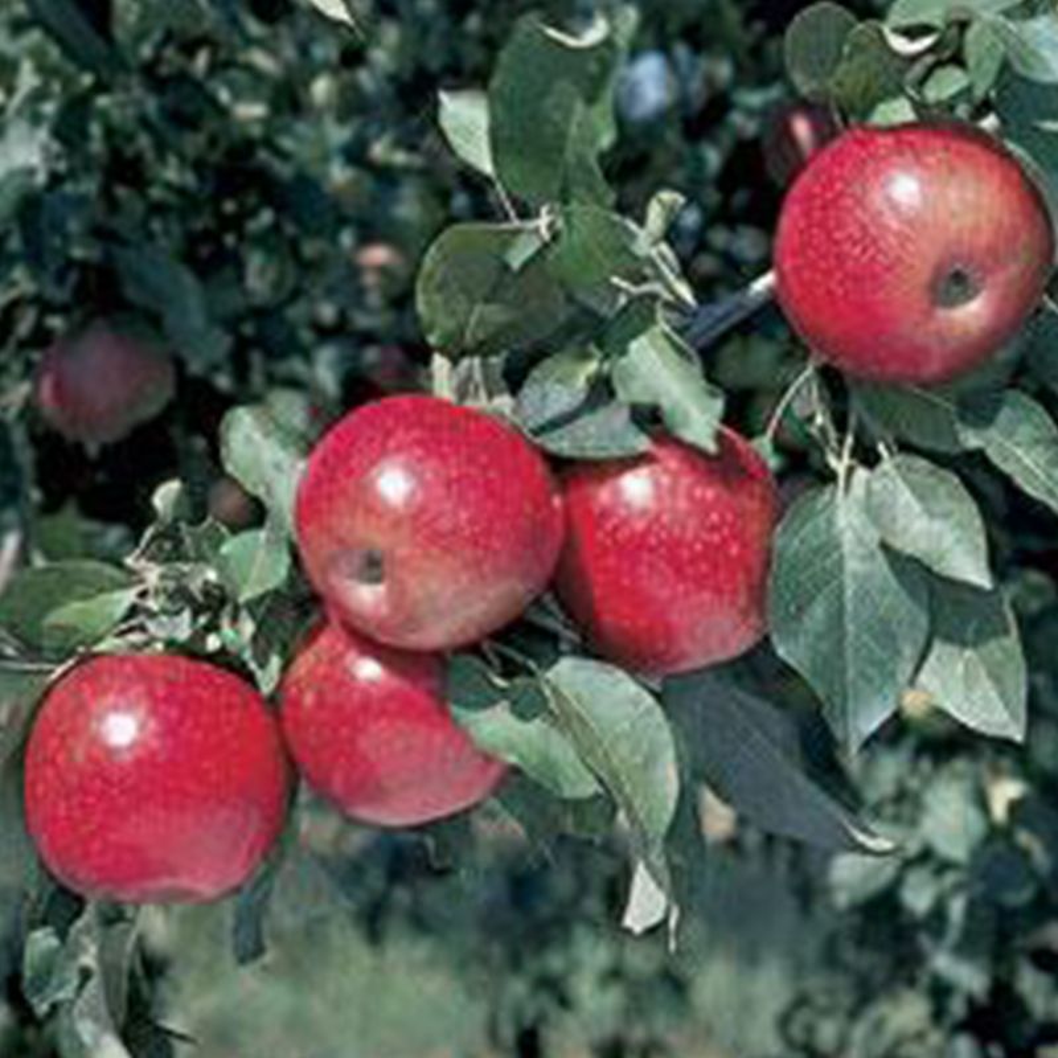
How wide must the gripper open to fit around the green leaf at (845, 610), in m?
0.05 m.
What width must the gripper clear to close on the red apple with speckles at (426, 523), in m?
0.08 m.
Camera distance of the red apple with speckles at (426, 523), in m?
1.38 m.
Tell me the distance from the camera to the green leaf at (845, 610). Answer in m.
1.40 m.
